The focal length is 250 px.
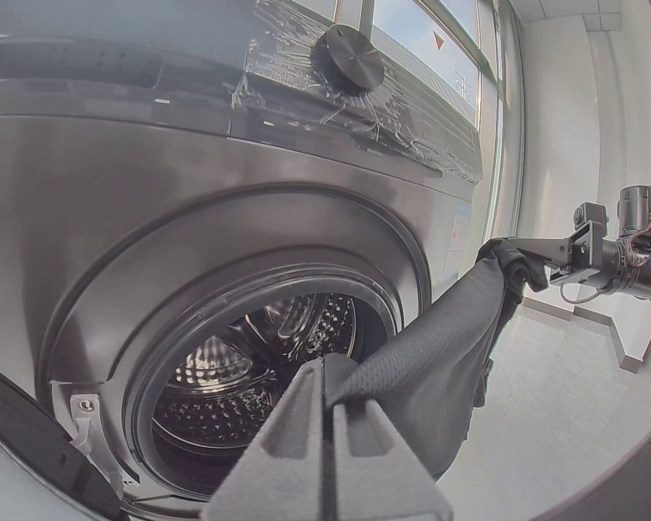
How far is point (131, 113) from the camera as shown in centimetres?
9.6

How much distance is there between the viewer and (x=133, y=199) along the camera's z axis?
0.369 ft

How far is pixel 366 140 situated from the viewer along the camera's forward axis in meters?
0.190

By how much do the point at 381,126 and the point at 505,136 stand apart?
7.611ft

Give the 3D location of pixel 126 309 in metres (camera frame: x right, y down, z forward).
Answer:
(-0.125, 0.034, 0.131)

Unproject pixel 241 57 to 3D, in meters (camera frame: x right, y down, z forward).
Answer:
(-0.050, -0.119, 0.112)

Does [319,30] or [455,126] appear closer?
[319,30]

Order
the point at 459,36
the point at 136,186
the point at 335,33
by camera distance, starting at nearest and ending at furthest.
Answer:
1. the point at 136,186
2. the point at 335,33
3. the point at 459,36

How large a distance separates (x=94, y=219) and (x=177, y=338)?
0.094 metres

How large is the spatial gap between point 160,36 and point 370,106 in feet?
0.523

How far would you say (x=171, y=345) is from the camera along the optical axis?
153mm

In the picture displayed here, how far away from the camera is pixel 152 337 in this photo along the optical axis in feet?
0.478

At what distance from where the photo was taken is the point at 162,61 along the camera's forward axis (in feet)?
0.299

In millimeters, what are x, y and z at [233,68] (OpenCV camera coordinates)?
(-53, -109, 112)

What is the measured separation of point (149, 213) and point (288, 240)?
0.326 ft

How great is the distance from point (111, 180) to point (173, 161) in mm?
37

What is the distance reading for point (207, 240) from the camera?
151 millimetres

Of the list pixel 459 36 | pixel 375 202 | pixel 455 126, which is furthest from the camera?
pixel 459 36

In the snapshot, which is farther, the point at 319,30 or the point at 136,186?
the point at 319,30

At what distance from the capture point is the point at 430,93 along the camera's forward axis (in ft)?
0.784

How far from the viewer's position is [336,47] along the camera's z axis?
13.9 centimetres

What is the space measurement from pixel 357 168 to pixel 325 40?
10.2 centimetres

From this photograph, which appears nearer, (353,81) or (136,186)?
(136,186)
